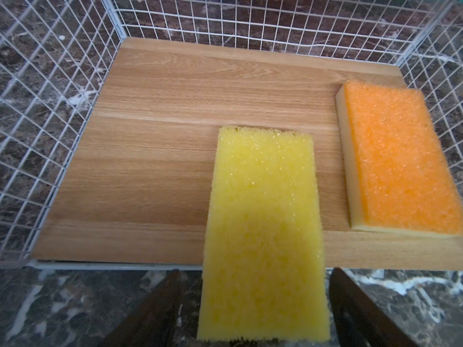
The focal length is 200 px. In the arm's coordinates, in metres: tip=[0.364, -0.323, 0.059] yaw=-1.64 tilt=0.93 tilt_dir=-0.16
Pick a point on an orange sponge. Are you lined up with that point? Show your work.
Orange sponge: pixel (403, 193)
Going straight down, the gripper lands at: (249, 279)
Error right in the image ≈ 0.105 m
Error up in the image ≈ 0.047 m
Image right, in the arm's axes = (cos(yaw), sin(yaw)) = (cos(-1.64), sin(-1.64)) = (-0.069, -0.998)
Image up, in the arm's axes = (-sin(yaw), cos(yaw)) = (0.998, -0.069)
Move = error right · image right + error up · image up = 0.105 · (-0.069, -0.998) + 0.047 · (0.998, -0.069) = (0.040, -0.108) m
Goal = tip + move = (0.364, -0.323) + (0.040, -0.108) = (0.404, -0.431) m
Length of the move = √(0.040² + (-0.108)²) = 0.115 m
Lined up (within 0.02 m)? 0.115 ≥ 0.02, so no
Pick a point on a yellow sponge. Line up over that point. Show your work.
Yellow sponge: pixel (264, 299)
Going straight down, the gripper lands at: (249, 279)
Error right in the image ≈ 0.008 m
Error up in the image ≈ -0.008 m
Image right, in the arm's axes = (cos(yaw), sin(yaw)) = (cos(-1.64), sin(-1.64)) = (-0.069, -0.998)
Image up, in the arm's axes = (-sin(yaw), cos(yaw)) = (0.998, -0.069)
Move = error right · image right + error up · image up = 0.008 · (-0.069, -0.998) + (-0.008) · (0.998, -0.069) = (-0.009, -0.007) m
Goal = tip + move = (0.364, -0.323) + (-0.009, -0.007) = (0.355, -0.330) m
Length of the move = √((-0.009)² + (-0.007)²) = 0.011 m
Lined up already (within 0.02 m)? 0.011 < 0.02, so yes
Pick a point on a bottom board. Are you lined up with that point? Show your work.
Bottom board: pixel (129, 211)
Going straight down, the gripper lands at: (249, 279)
Error right in the image ≈ -0.079 m
Error up in the image ≈ 0.039 m
Image right, in the arm's axes = (cos(yaw), sin(yaw)) = (cos(-1.64), sin(-1.64)) = (-0.069, -0.998)
Image up, in the arm's axes = (-sin(yaw), cos(yaw)) = (0.998, -0.069)
Move = error right · image right + error up · image up = -0.079 · (-0.069, -0.998) + 0.039 · (0.998, -0.069) = (0.044, 0.076) m
Goal = tip + move = (0.364, -0.323) + (0.044, 0.076) = (0.408, -0.247) m
Length of the move = √(0.044² + 0.076²) = 0.088 m
Lined up (within 0.02 m)? 0.088 ≥ 0.02, so no
